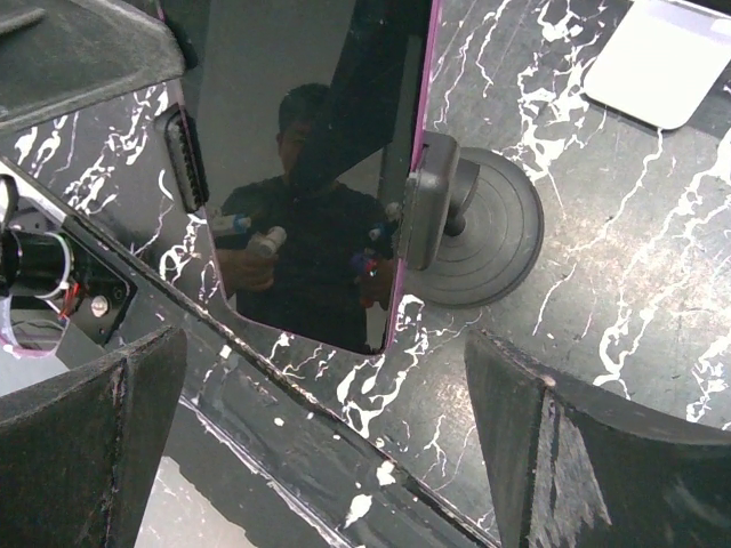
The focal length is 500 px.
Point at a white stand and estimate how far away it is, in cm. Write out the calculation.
Position in the image: (666, 56)
Edges: (618, 28), (710, 90)
Span in the image = √((710 - 618)² + (90 - 28)²) = 111 px
Real span ≈ 6.7 cm
Distance from the camera = focal length · real span / span in the image = 500 · 6.7 / 111 = 30.2 cm
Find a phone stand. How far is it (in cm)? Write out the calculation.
Position in the image: (498, 227)
Edges: (448, 306), (492, 151)
Span in the image = √((492 - 448)² + (306 - 151)²) = 161 px
Real span ≈ 10.9 cm
Distance from the camera = focal length · real span / span in the image = 500 · 10.9 / 161 = 33.9 cm
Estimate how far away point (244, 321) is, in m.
0.413
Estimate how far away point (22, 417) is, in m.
0.078
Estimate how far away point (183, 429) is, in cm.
42.9
